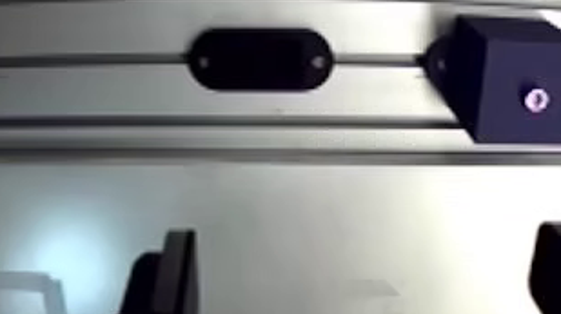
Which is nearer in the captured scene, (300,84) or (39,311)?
(300,84)

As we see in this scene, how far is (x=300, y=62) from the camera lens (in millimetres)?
497

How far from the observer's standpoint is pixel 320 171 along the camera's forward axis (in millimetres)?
540

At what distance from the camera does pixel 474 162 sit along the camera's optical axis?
0.546 metres

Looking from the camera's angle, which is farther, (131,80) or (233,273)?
(233,273)

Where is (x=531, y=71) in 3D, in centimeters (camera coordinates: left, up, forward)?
(-16.9, 5.7, 44.7)

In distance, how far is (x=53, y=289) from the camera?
1.891 ft

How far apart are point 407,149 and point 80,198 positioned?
26.3cm

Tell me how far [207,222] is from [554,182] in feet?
0.950

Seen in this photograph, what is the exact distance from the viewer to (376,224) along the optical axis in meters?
0.564

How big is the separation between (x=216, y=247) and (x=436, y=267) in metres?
0.188

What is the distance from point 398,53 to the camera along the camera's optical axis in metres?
0.518

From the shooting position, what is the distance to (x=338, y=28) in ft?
1.648

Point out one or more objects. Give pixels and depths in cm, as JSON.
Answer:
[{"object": "bench", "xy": [260, 206], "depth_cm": 55.2}]

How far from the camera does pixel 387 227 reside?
56.7cm

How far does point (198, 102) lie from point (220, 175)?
59 mm

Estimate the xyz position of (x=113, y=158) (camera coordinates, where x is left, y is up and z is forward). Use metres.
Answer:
(0.129, -0.001, 0.528)
